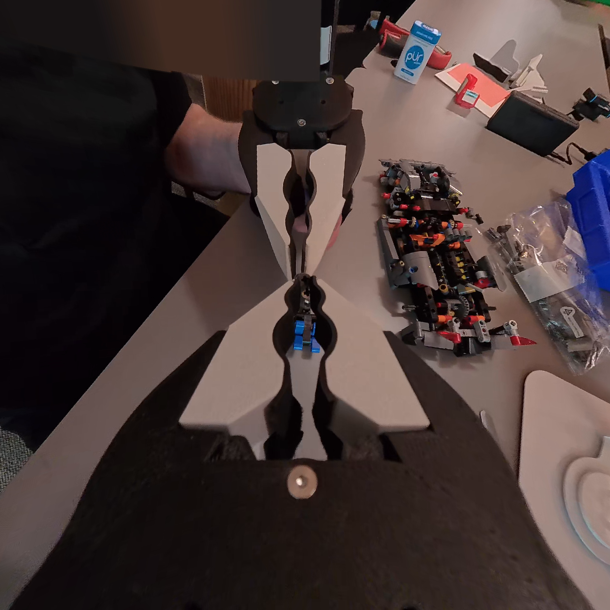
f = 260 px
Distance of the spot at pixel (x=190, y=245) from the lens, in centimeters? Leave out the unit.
33.4
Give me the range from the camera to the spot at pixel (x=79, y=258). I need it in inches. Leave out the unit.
8.6
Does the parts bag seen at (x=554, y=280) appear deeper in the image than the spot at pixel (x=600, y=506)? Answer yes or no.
Yes
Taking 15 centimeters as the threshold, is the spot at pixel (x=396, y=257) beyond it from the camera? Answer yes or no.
Yes
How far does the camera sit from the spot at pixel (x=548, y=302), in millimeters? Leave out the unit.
321
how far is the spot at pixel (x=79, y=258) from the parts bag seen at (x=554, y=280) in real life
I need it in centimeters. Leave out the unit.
51.5
